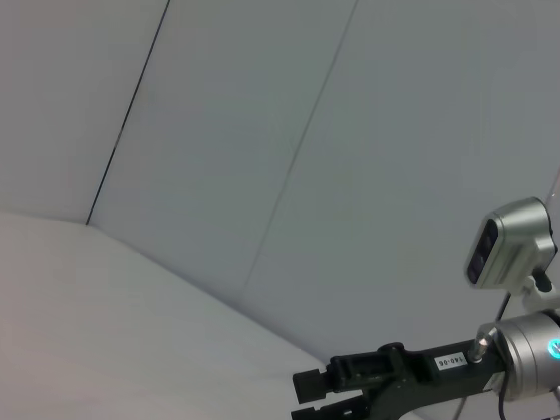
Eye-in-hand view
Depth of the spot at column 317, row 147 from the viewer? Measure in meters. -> 1.005
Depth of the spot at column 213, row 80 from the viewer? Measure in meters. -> 1.130
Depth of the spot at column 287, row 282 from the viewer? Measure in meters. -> 0.996
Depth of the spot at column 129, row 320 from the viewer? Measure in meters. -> 0.758
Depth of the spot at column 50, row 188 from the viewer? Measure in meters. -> 1.125
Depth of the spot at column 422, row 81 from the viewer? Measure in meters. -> 0.934
